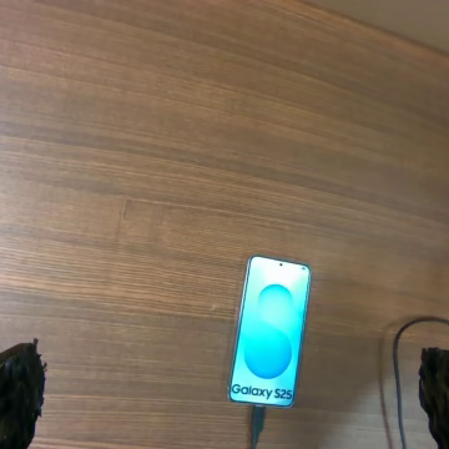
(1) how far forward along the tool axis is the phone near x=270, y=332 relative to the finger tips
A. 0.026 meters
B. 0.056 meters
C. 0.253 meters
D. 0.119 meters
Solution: C
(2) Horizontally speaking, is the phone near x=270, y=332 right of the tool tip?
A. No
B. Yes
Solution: B
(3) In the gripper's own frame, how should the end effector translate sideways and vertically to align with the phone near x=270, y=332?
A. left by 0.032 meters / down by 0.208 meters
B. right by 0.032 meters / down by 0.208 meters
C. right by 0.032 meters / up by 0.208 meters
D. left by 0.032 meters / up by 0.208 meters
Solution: B
